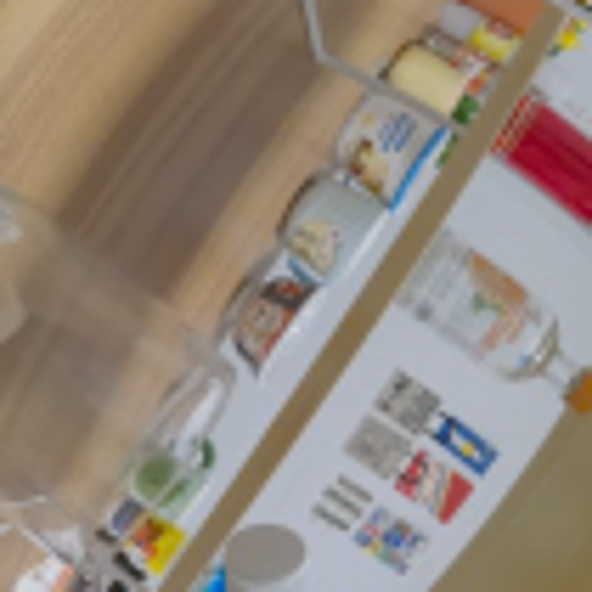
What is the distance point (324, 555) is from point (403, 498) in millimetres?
427

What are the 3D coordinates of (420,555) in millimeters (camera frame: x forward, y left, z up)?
(1858, -559, -1080)

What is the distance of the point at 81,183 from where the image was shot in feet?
0.756

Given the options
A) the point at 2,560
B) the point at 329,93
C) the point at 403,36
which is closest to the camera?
the point at 2,560

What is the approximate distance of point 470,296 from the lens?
0.177m

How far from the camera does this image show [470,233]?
1.987m

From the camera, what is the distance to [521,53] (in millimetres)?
168

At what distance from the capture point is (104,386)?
8.3cm

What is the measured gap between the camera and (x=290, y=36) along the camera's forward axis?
329 mm

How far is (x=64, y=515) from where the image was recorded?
0.076 meters

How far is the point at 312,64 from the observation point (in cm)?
39.4

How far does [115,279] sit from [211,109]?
232mm

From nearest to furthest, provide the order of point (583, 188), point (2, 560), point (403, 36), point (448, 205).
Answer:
point (448, 205) → point (583, 188) → point (2, 560) → point (403, 36)

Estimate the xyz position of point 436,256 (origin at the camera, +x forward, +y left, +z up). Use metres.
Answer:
(0.181, -0.053, 0.017)

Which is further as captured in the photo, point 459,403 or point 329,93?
point 459,403

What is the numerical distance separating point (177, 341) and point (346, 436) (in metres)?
1.953

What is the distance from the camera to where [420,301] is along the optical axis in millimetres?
187

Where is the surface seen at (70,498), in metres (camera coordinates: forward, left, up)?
(0.076, 0.040, -0.035)

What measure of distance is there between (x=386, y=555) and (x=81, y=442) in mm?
2133

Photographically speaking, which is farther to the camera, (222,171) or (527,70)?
(222,171)

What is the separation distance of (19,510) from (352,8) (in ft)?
1.436

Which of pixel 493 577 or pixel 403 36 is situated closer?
pixel 493 577
